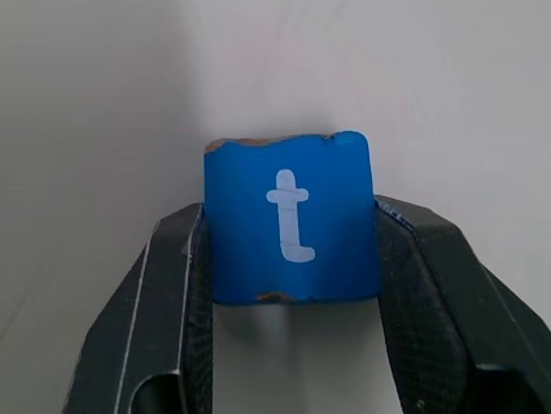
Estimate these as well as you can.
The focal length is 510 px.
If I'm looking through this camera, how far away is pixel x=93, y=52?
a) 0.154 m
b) 0.110 m
c) 0.303 m
d) 0.216 m
b
Which one is closer to the lens, pixel x=514, y=391 or pixel x=136, y=35, in this image?
a) pixel x=514, y=391
b) pixel x=136, y=35
a
Estimate the distance between the camera and pixel x=77, y=22.
a) 0.181 m
b) 0.111 m
b
need distance pixel x=228, y=288 to pixel x=188, y=383
a) 0.030 m
b) 0.010 m
c) 0.017 m
d) 0.006 m
a
How do pixel x=188, y=383 and pixel x=484, y=230 compare, which is closer to the camera?
a) pixel x=484, y=230
b) pixel x=188, y=383
b
